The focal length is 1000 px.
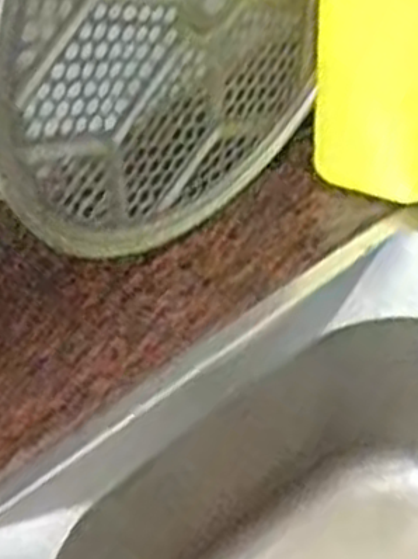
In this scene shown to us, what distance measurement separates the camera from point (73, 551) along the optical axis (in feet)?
1.838

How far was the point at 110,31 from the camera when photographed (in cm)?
49.8

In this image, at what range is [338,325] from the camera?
61.5 cm

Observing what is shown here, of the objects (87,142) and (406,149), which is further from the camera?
(406,149)

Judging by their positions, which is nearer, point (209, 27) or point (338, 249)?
point (209, 27)

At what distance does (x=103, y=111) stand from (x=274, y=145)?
182 mm

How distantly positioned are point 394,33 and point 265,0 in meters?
0.078

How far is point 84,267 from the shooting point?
0.622 metres

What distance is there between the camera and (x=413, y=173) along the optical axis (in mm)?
646

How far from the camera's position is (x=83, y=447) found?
1.840 feet

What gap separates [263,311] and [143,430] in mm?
105

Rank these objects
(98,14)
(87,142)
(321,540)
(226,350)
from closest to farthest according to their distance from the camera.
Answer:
(98,14), (87,142), (226,350), (321,540)

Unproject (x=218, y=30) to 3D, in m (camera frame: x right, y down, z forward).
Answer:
(0.005, -0.141, 0.569)

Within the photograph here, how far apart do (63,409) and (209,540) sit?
13.8cm

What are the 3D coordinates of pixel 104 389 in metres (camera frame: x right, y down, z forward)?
(-0.060, 0.064, 0.576)

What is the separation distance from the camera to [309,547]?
69.6 cm

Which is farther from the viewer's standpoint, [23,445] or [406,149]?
[406,149]

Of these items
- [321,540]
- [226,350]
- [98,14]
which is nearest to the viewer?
[98,14]

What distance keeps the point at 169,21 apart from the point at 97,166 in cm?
8.7

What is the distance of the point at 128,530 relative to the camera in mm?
580

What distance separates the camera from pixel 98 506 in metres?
0.560

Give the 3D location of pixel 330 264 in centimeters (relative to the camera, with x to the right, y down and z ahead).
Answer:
(7.7, -0.9, 63.4)

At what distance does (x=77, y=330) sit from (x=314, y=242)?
6.35 inches
